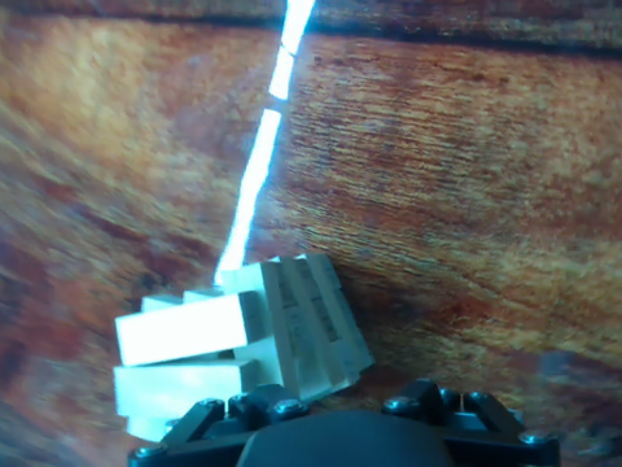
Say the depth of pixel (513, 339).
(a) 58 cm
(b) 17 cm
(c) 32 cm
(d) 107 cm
c
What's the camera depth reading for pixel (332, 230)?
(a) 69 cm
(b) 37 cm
b
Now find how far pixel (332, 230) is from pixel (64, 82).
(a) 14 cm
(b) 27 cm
b
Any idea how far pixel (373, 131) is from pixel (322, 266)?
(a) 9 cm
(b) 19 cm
a
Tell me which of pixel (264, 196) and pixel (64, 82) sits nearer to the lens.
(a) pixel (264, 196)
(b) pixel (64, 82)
a
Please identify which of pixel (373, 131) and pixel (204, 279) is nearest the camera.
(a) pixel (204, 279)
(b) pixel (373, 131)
b
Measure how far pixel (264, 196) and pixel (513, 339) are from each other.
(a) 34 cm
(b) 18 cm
b
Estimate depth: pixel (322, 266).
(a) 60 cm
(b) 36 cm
b
